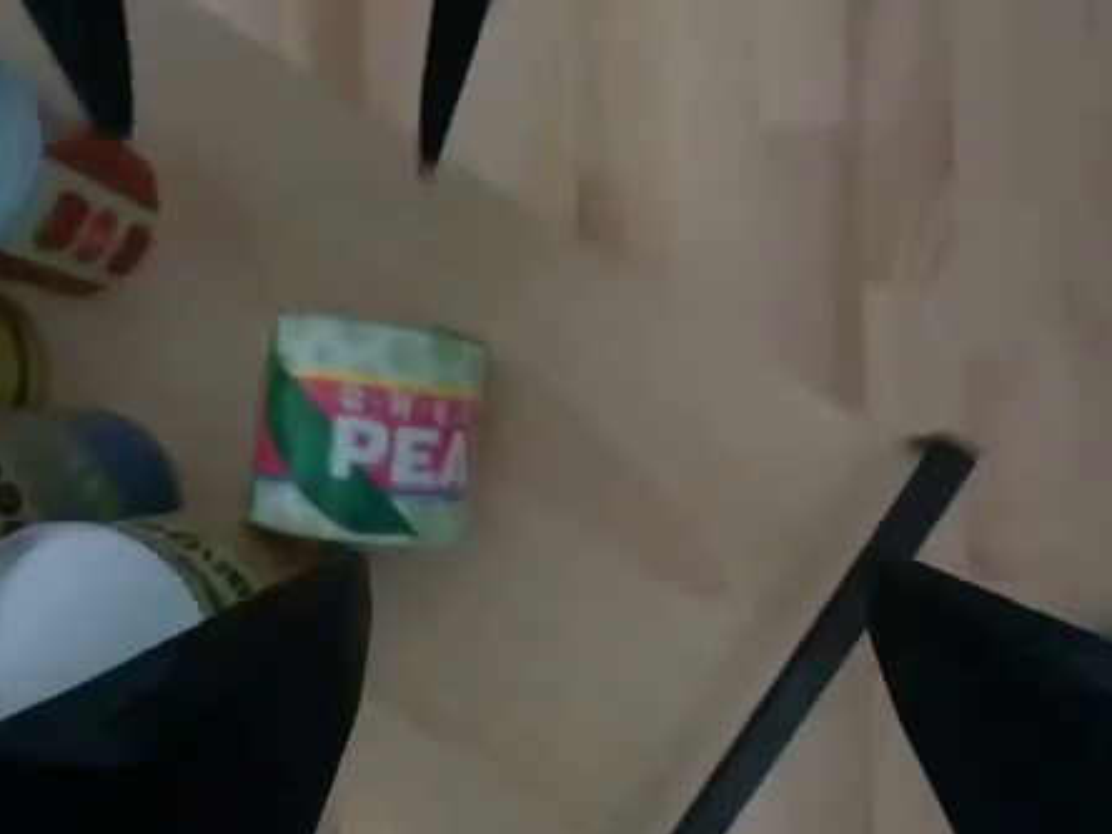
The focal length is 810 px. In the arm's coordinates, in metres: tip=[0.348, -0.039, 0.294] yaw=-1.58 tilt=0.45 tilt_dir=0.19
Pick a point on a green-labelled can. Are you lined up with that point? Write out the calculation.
Green-labelled can: at (371, 432)
Going straight down, the gripper lands at: (644, 562)
Gap right in the image ≈ -0.067 m
Gap up in the image ≈ 0.034 m
Image right, in the arm's axes = (cos(yaw), sin(yaw)) = (cos(-1.58), sin(-1.58)) = (-0.009, -1.000)
Image up, in the arm's axes = (-sin(yaw), cos(yaw)) = (1.000, -0.009)
Move = gap right · image right + gap up · image up = -0.067 · (-0.009, -1.000) + 0.034 · (1.000, -0.009) = (0.035, 0.067) m
Target = tip + move = (0.348, -0.039) + (0.035, 0.067) = (0.383, 0.028) m
Distance to move = √(0.035² + 0.067²) = 0.076 m
Lined up (within 0.02 m)? 0.076 ≥ 0.02, so no
